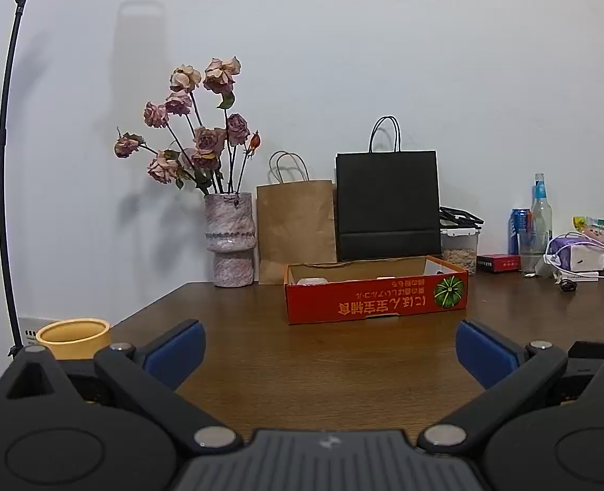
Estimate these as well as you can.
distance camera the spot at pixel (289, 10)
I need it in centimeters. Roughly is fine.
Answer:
It's about 100 cm away.
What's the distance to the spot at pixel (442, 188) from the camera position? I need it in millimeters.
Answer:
About 1026 mm from the camera.
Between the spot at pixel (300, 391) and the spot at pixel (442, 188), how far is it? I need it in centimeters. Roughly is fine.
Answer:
roughly 79 cm
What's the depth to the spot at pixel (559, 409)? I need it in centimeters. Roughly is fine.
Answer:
The camera is 6 cm from the spot at pixel (559, 409).
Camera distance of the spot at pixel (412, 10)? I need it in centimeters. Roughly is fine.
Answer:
Somewhere near 97 cm.
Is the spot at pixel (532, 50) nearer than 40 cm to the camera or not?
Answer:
No.
